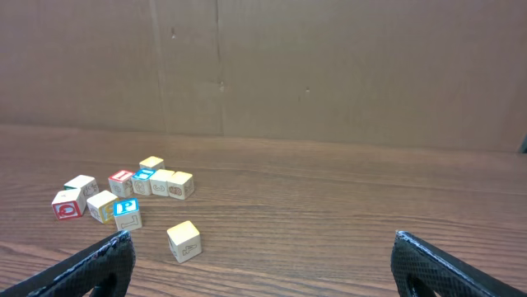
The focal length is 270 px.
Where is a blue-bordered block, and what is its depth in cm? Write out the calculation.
Location: (143, 174)
Opposite edges: (139, 193), (144, 169)
Size in pixels = sqrt((144 - 139)^2 + (193 - 169)^2) = 25 px
Real size: about 3.9 cm
Distance = focal length * real size / size in pixels = 270 * 3.9 / 25 = 42.1 cm
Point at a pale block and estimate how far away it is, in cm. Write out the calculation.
Location: (179, 181)
Opposite edges: (180, 172), (180, 199)
Size in pixels = 199 - 172 = 27 px
Real size: about 4.3 cm
Distance = focal length * real size / size in pixels = 270 * 4.3 / 27 = 43.0 cm
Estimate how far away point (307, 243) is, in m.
0.342
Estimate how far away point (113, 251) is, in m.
0.082
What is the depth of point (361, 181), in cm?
47.3
